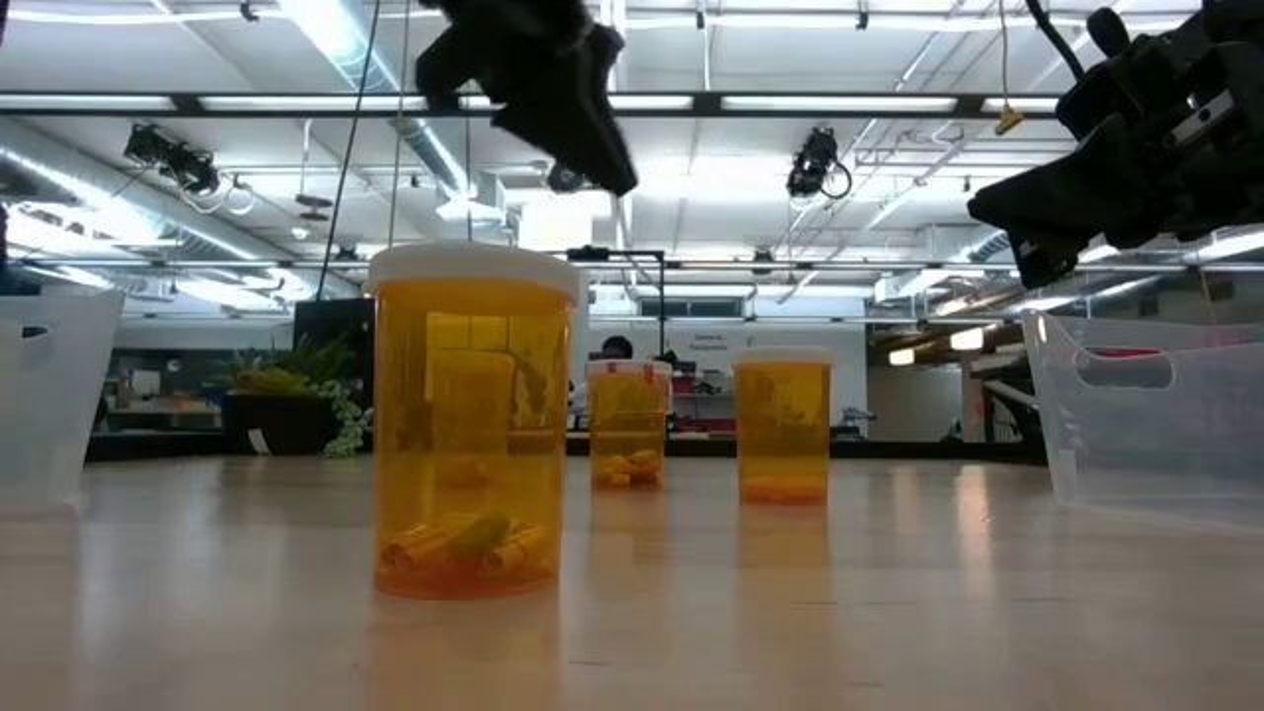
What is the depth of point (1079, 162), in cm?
36.1
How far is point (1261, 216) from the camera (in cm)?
37.3
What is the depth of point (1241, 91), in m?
0.291
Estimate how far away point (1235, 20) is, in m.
0.376
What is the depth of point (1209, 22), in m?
0.386
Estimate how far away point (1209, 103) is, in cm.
32.2
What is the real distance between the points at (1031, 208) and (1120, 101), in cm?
9.5
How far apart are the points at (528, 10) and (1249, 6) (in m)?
0.417
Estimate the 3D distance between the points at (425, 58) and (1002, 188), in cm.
31.7
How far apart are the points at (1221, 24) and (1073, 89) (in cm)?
8.1
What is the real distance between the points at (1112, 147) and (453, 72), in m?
0.348
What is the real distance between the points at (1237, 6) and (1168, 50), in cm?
7.0
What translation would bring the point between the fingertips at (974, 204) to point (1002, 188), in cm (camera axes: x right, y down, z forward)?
1.0, -0.7, -1.0
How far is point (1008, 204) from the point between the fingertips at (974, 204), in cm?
1.8
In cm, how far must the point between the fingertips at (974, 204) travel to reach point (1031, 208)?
3.0
